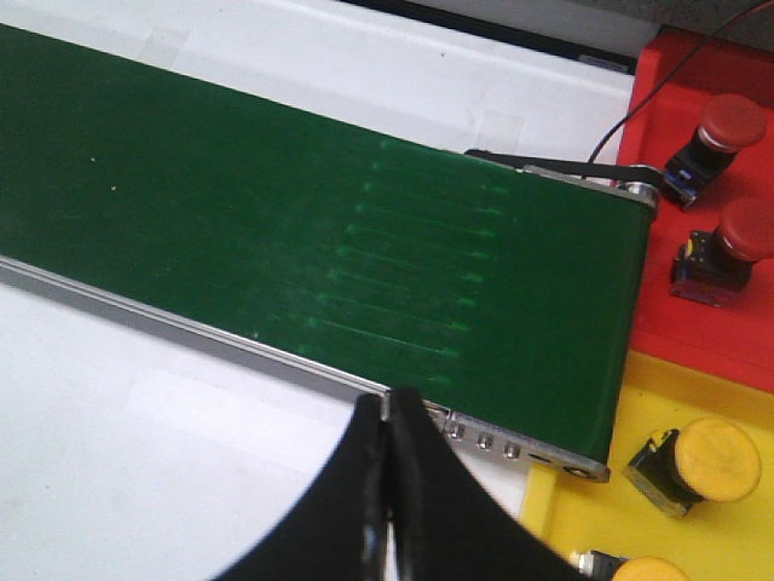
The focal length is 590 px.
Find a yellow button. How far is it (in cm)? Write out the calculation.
Pixel: (716, 454)
Endpoints: (675, 459), (760, 459)
Apparent size = 760 − 675 = 85 px
Actual size ≈ 3.9 cm
Depth = focal length × actual size / apparent size = 590 × 3.9 / 85 = 27.1 cm
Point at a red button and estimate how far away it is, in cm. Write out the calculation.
Pixel: (734, 120)
Endpoints: (724, 146), (743, 97)
Apparent size = √((743 − 724)² + (146 − 97)²) = 53 px
Actual size ≈ 3.3 cm
Depth = focal length × actual size / apparent size = 590 × 3.3 / 53 = 36.7 cm
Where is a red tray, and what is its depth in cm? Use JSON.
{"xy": [727, 341], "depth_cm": 37.7}
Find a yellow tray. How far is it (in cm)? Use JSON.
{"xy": [723, 541], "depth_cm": 33.1}
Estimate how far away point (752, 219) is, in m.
0.325
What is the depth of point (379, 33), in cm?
49.0
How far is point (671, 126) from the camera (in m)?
0.447
